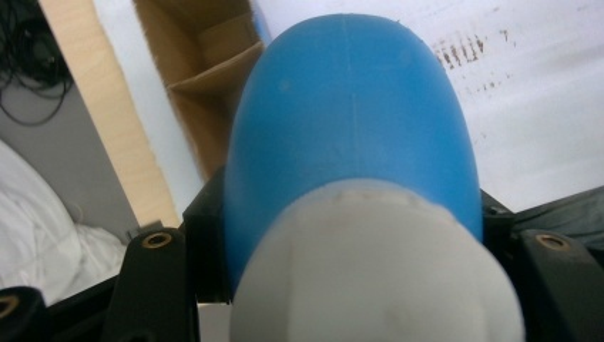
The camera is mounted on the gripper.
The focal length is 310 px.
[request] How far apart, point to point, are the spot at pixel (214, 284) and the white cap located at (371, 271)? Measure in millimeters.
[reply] The distance is about 54 mm.
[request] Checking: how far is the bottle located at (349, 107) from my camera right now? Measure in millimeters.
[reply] The camera is 84 mm from the bottle located at (349, 107).
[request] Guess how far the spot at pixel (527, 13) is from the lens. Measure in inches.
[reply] About 15.7 in from the camera.
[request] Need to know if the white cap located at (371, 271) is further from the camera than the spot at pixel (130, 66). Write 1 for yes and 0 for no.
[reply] 0
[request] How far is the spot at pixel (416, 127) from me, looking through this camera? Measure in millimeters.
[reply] Close to 84 mm.
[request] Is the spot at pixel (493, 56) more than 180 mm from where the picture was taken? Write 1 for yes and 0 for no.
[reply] 1
